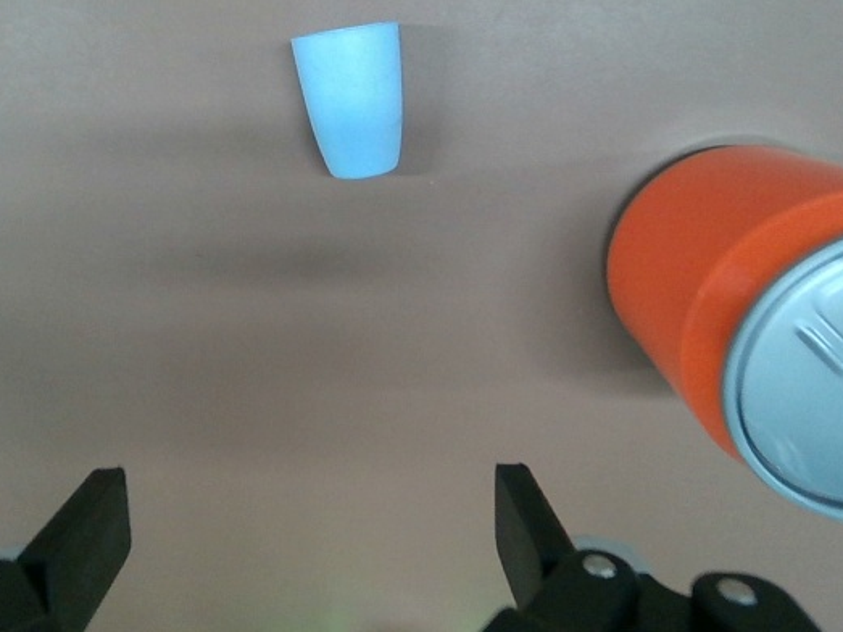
Operator: If you widened the canvas to add room next to the can seen at (739,326) on the side away from the cup seen at (350,99), which edge would you extend, right or left?
(A) right
(B) left
Robot: A
Operator: Cutting the photo along a vertical line between the can seen at (739,326) and the cup seen at (350,99), which half, right or left, would the can seen at (739,326) end up in?
(A) left
(B) right
Robot: B
Operator: With a dark bar growing down from the image's top, would the can seen at (739,326) stay uncovered longer than the cup seen at (350,99)?
(A) no
(B) yes
Robot: B
